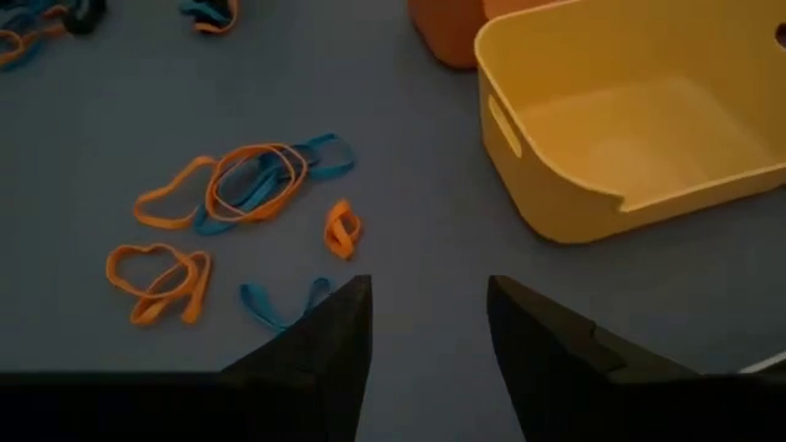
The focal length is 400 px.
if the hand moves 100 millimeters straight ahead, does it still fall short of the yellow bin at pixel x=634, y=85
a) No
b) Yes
b) Yes
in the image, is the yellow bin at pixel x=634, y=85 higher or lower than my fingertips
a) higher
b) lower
a) higher
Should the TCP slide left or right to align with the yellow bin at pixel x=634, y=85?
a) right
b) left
a) right
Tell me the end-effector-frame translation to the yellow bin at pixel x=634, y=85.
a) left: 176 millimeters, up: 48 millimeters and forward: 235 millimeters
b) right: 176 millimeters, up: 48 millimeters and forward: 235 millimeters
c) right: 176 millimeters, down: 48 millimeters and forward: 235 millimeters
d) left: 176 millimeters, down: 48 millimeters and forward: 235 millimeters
b) right: 176 millimeters, up: 48 millimeters and forward: 235 millimeters
